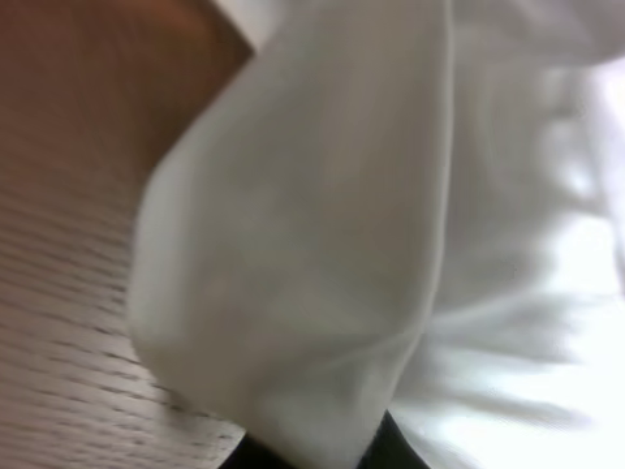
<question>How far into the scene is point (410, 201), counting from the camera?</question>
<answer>around 11 centimetres</answer>
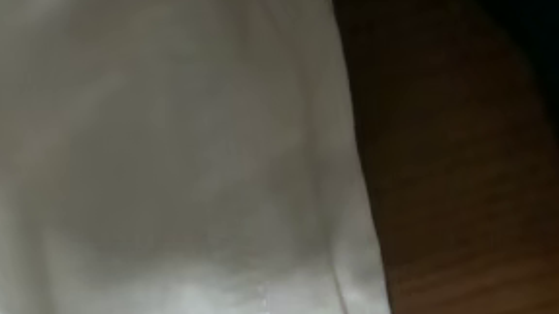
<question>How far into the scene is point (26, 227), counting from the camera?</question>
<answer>around 11 centimetres</answer>
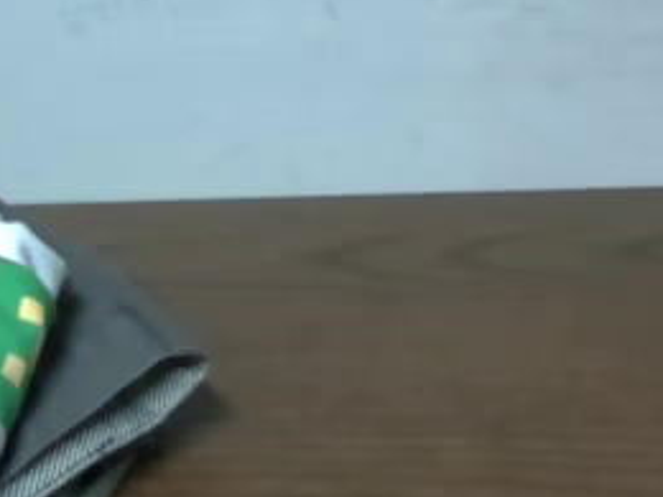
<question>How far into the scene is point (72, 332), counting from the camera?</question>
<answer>around 34 centimetres</answer>
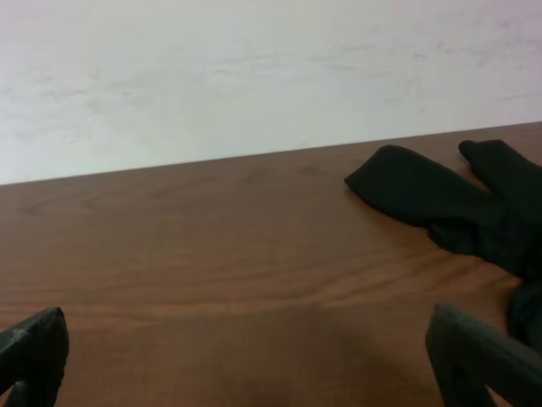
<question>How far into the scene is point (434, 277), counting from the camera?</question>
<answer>around 35 centimetres</answer>
